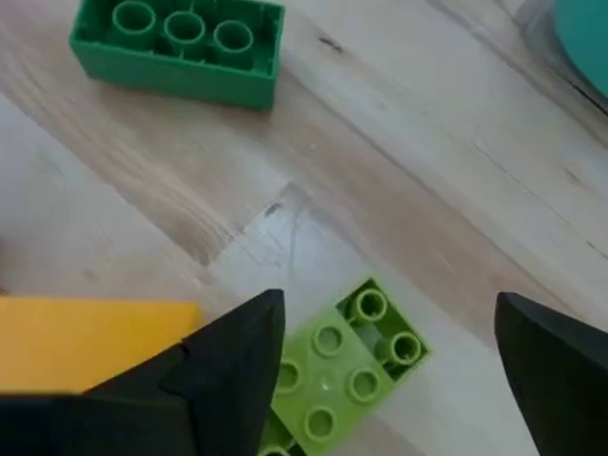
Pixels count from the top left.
1. At what distance from the camera does the lime block at (330, 380) appear? Tell me briefly.
About 122 millimetres.
2. the point at (228, 432) or the point at (414, 439) nearer to camera
Tell me briefly.
I'd say the point at (228, 432).
3. Using depth, how far is the point at (159, 385) from the lime block at (330, 380)? Tell me briefly.
Around 69 millimetres, point to point.
4. Between the point at (428, 184) and the point at (159, 385), which is at greater depth? Tell me briefly.
the point at (428, 184)
